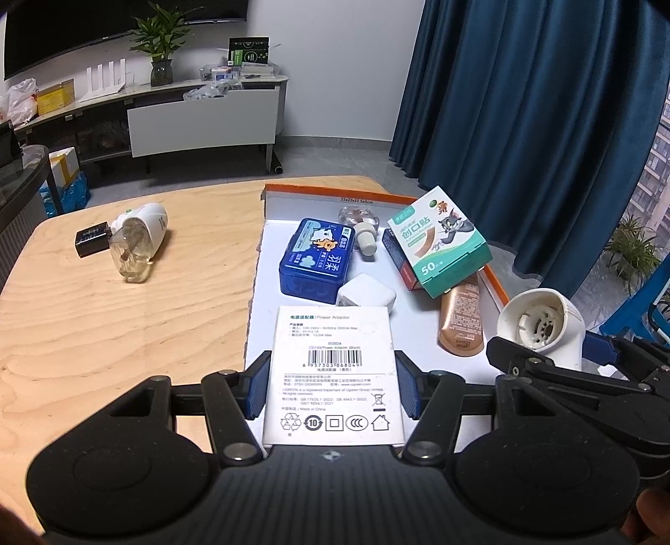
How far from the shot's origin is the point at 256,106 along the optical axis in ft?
3.418

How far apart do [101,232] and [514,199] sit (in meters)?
1.272

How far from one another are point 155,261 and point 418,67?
5.312 ft

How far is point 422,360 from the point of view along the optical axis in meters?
0.257

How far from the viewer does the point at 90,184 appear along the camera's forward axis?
114.9 cm

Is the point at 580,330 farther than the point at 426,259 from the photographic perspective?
No

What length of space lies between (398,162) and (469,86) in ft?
2.126

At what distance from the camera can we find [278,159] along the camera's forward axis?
145.8 centimetres

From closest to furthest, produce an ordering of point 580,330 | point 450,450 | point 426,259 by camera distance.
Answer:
point 450,450 < point 580,330 < point 426,259

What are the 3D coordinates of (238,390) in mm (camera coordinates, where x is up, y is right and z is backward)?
(-37, -34, -105)

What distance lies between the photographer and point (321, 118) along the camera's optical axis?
160.0cm

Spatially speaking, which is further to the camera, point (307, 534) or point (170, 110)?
point (170, 110)

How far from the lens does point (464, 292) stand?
278mm

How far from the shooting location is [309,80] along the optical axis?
1411 mm

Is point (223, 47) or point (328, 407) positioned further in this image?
point (223, 47)

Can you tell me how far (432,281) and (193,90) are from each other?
48.10 inches

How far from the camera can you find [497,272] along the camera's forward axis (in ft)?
3.474

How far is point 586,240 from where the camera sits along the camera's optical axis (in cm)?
72.1

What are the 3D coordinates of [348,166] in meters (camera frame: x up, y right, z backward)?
(0.631, 0.078, -1.562)

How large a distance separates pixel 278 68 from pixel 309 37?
0.232 metres

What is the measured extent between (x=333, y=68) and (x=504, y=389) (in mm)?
1767

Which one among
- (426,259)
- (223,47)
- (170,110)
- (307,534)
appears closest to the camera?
(307,534)

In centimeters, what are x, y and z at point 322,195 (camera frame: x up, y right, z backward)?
(10.9, -1.3, -36.5)
